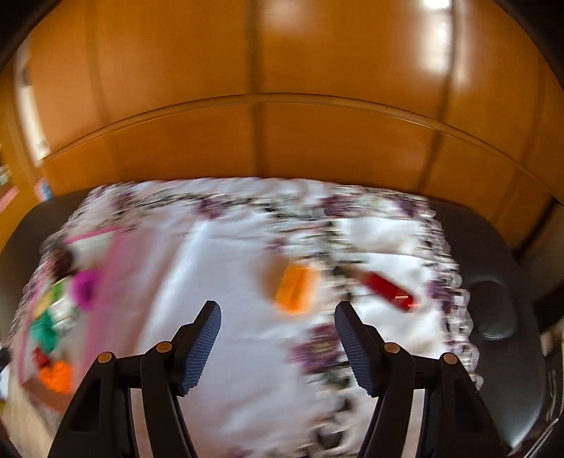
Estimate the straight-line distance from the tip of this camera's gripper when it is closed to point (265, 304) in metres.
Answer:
0.113

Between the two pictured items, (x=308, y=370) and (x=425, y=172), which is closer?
(x=308, y=370)

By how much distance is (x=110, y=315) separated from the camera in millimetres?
210

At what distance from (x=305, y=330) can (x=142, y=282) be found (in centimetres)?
21.6

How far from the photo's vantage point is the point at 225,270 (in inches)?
10.54

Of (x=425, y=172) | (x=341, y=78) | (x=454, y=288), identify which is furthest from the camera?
(x=425, y=172)

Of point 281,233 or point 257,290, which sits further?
point 281,233

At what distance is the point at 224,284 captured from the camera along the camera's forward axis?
0.254 m

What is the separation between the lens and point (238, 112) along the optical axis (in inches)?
13.99

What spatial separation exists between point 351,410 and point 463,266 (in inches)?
11.50

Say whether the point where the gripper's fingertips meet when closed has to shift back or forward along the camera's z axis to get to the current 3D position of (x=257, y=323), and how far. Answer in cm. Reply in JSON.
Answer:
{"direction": "forward", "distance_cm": 9.4}

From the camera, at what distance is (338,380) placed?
0.178 meters

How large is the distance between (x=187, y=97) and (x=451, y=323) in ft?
1.905

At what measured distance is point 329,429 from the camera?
0.468ft

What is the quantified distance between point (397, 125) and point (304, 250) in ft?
1.058

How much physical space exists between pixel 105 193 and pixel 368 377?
593mm

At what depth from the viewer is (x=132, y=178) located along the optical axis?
0.469 meters

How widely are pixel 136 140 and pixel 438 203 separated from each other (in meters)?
0.704

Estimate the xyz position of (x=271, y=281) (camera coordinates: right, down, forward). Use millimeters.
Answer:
(-7, 42, 259)

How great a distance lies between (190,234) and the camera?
30.5cm

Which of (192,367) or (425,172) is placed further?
(425,172)

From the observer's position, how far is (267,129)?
0.381 metres

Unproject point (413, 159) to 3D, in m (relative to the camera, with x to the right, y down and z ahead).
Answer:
(0.300, -0.192, 0.381)

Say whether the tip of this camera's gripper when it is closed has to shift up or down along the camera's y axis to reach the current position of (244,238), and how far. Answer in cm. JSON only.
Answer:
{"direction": "up", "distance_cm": 4.8}

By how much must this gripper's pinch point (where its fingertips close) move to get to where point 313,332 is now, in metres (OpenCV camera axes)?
(0.038, 0.054, 0.086)

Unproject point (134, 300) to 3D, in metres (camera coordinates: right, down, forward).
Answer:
(-0.184, 0.070, 0.229)

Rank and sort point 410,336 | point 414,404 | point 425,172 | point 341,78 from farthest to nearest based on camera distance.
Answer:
point 425,172, point 341,78, point 410,336, point 414,404
